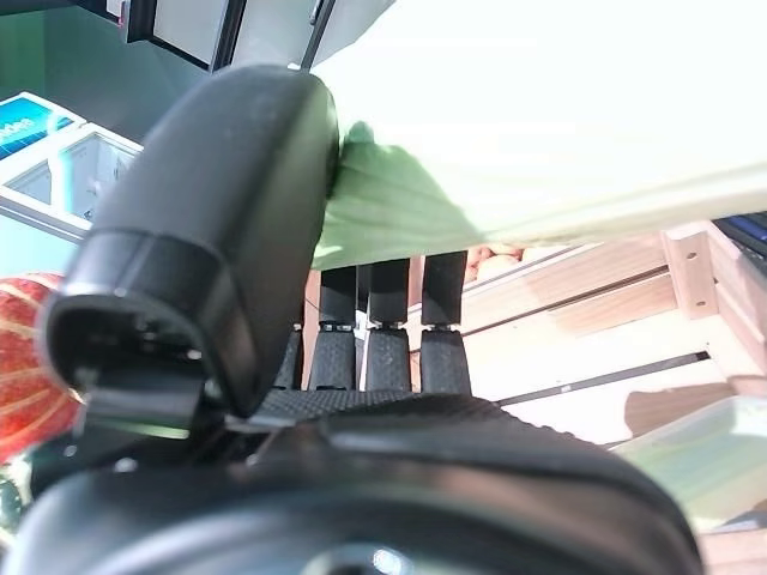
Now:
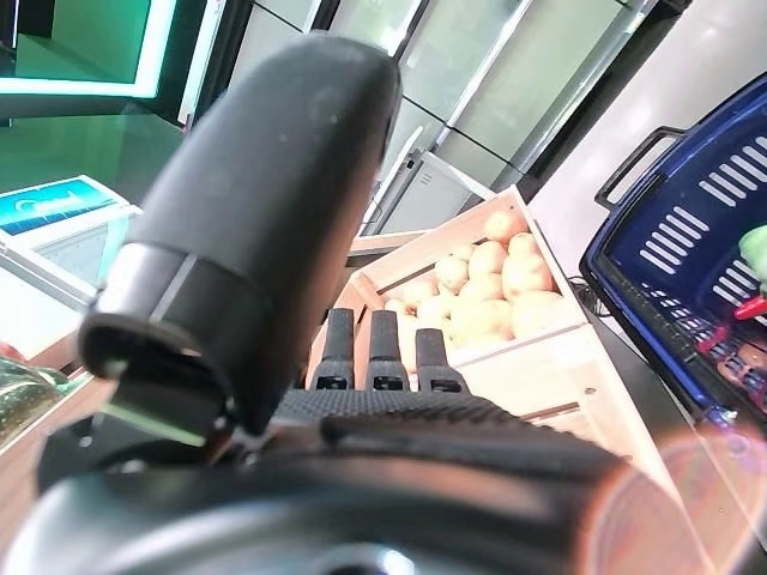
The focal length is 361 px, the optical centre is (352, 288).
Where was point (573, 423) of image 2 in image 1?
[651, 287]
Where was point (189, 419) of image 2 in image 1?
on the gripper
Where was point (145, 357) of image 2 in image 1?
on the gripper
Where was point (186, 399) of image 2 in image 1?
on the gripper
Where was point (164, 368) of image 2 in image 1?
on the gripper
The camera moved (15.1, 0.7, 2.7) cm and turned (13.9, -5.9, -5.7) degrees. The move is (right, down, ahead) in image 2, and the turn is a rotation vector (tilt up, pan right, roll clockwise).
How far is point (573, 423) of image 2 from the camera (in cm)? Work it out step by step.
In image 1: (651, 287)
Lens distortion: small
Without the rotation = (651, 287) rotated by (-13.9, 5.9, 5.7) degrees = (729, 418)
Shift in x = 729 - 573 = 156 px
Pixels from centre = 729 - 352 = 377 px
Depth = (focal length × move right - pixels from centre × move ahead) / shift = (361 × 15.1 - 377 × 2.7) / 156 = (5451.1 - 1017.9) / 156 = 4433.2 / 156 = 28.4 cm
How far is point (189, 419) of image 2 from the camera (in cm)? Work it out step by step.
In image 1: it moves with the camera, so can't triangulate
Depth by eye ≈ 4.9 cm
